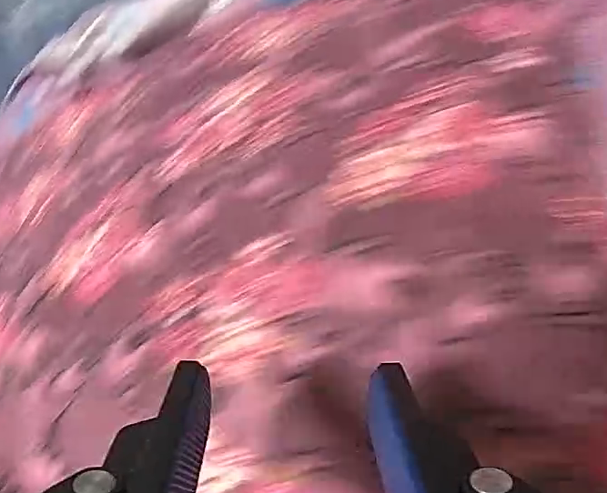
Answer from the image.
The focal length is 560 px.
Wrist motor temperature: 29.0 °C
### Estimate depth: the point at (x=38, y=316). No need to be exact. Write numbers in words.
twenty-four centimetres

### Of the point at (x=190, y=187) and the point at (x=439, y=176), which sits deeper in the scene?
the point at (x=190, y=187)

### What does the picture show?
A motion-blurred view of a pink and reddish surface with pale yellowish patches, with two dark gripper fingers at the bottom and a grey and white area at the top left.

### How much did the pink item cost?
I can't tell its price from the photo.

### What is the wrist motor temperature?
29.0 °C

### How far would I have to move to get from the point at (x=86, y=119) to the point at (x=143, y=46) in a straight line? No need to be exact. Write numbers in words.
six centimetres

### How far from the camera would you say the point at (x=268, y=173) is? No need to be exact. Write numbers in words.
twenty-two centimetres

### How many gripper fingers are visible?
There are two gripper fingers visible.

